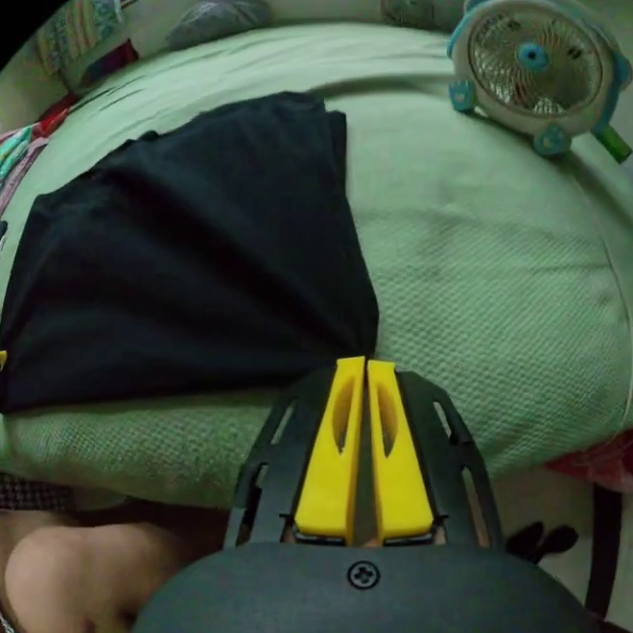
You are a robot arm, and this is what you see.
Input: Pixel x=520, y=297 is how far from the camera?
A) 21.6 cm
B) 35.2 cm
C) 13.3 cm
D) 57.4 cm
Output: A)
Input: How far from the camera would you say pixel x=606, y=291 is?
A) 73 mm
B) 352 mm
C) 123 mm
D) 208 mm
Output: D)
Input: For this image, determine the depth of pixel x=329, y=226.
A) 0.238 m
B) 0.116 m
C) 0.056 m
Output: A)
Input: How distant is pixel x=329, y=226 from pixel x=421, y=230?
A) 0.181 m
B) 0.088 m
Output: B)
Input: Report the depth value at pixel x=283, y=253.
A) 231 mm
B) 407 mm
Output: A)
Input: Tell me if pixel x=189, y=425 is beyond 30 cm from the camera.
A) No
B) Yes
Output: A)
